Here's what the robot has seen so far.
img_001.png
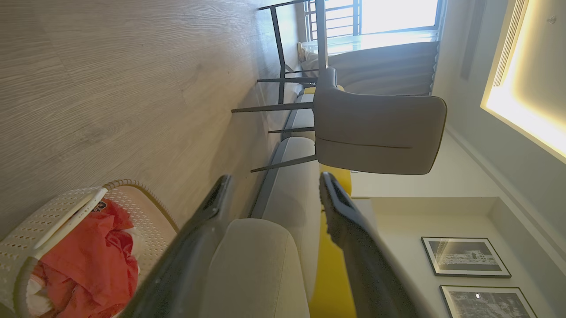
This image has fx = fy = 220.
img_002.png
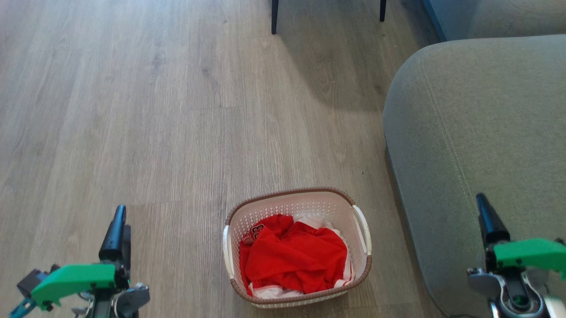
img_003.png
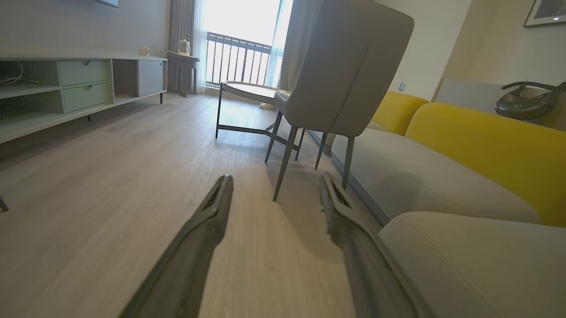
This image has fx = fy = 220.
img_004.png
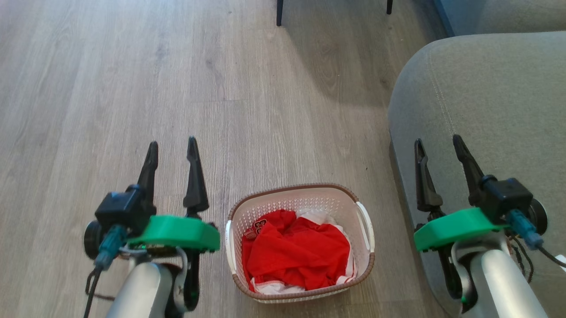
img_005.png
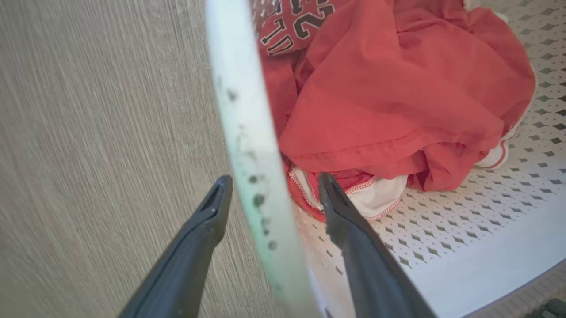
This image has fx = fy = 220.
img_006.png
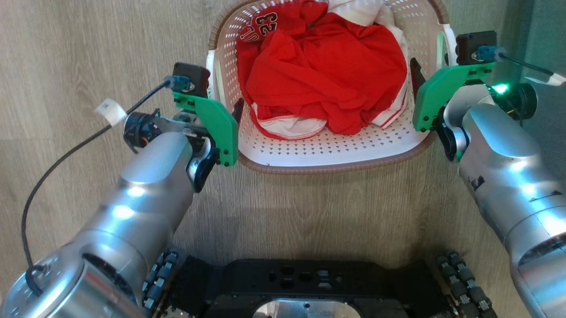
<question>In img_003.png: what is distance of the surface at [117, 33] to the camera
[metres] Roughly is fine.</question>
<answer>2.1</answer>
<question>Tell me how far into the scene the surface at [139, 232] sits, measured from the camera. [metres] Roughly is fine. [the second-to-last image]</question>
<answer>0.2</answer>
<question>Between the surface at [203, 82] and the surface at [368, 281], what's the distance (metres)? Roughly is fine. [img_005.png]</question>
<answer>0.2</answer>
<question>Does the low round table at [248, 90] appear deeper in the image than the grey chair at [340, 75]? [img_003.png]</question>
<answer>yes</answer>
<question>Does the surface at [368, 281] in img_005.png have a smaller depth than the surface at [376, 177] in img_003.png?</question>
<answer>yes</answer>
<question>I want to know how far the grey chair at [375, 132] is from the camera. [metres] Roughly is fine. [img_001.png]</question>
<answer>1.0</answer>
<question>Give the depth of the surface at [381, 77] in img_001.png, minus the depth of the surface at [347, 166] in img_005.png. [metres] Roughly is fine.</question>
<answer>3.4</answer>
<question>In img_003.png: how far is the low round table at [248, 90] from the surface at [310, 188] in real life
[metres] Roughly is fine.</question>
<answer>0.8</answer>
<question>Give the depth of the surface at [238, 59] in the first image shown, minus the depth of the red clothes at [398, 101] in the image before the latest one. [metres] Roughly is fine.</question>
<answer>1.1</answer>
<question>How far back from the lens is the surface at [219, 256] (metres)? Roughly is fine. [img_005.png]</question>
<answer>0.2</answer>
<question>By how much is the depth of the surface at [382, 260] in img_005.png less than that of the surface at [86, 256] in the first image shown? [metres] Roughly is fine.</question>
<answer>0.3</answer>
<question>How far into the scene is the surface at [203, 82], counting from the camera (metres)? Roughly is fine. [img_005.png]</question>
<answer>0.2</answer>
